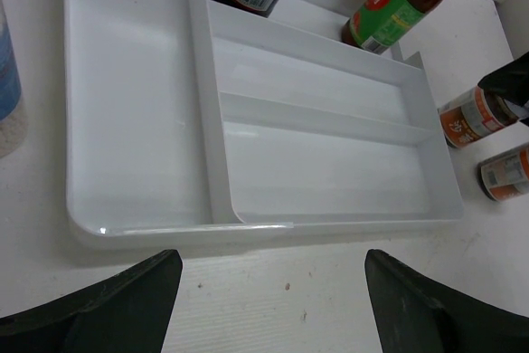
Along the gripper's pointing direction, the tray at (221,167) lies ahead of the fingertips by 4 inches.
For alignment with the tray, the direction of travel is left.
